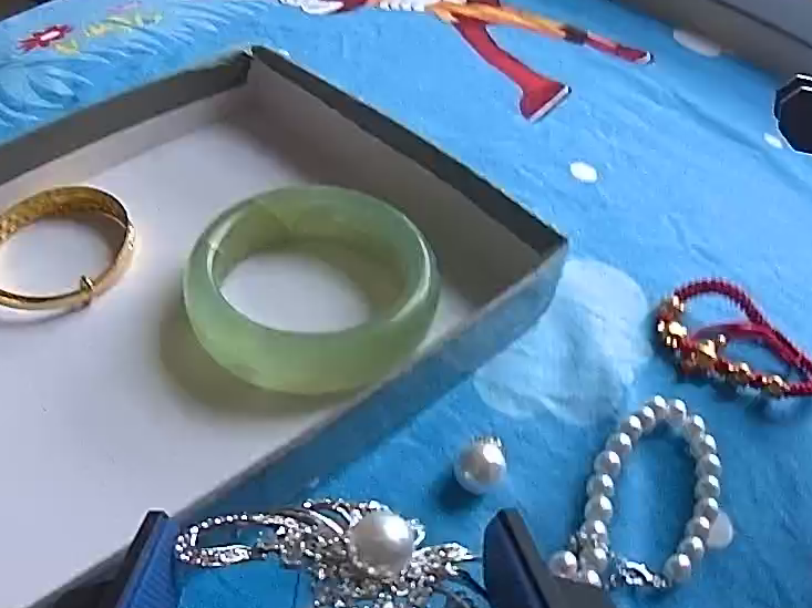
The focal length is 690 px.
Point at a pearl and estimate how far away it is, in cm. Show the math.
Pixel: (382, 542)
Edge pixels: (350, 528), (411, 558)
Size in pixels = √((411 − 350)² + (558 − 528)²) = 68 px
Real size ≈ 1.2 cm
Depth = focal length × real size / size in pixels = 690 × 1.2 / 68 = 12.2 cm
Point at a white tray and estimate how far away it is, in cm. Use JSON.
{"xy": [38, 432], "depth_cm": 18.6}
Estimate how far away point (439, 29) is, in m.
0.37
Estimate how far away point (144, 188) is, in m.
0.26
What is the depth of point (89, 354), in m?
0.20
